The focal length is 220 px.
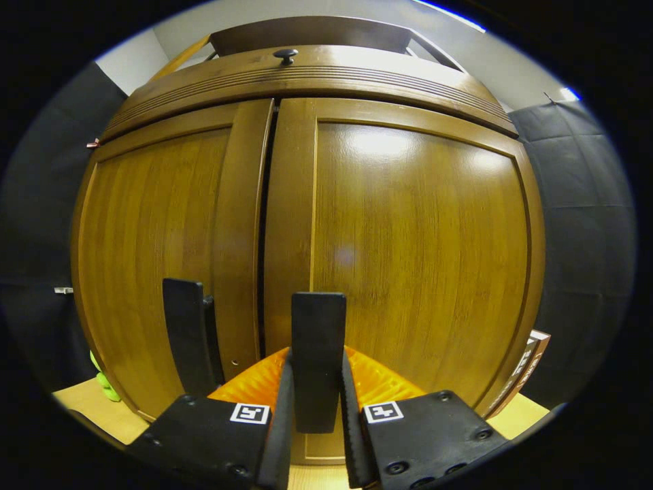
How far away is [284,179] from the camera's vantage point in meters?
0.149

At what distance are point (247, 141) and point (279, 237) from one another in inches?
3.75

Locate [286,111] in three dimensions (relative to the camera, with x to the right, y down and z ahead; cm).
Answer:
(-3.2, -13.0, 15.2)

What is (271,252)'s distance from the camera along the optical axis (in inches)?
5.78

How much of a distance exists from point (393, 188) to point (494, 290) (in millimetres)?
137

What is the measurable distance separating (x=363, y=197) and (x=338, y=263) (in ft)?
0.184

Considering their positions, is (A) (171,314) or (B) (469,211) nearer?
(A) (171,314)

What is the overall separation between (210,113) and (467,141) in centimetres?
24.6

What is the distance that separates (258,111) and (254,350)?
0.227m

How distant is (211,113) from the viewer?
15.0 cm

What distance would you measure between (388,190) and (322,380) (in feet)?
0.485

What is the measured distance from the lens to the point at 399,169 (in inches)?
6.02

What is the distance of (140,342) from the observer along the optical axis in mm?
137

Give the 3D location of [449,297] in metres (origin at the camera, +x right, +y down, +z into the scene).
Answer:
(0.099, 0.046, 0.149)

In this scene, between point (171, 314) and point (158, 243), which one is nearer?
point (171, 314)

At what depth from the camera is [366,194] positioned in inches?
5.96

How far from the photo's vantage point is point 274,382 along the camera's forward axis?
0.085m

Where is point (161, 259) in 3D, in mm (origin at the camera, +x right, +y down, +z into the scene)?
(-136, 13, 143)

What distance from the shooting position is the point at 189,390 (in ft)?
0.331

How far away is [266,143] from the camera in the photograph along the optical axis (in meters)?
0.152
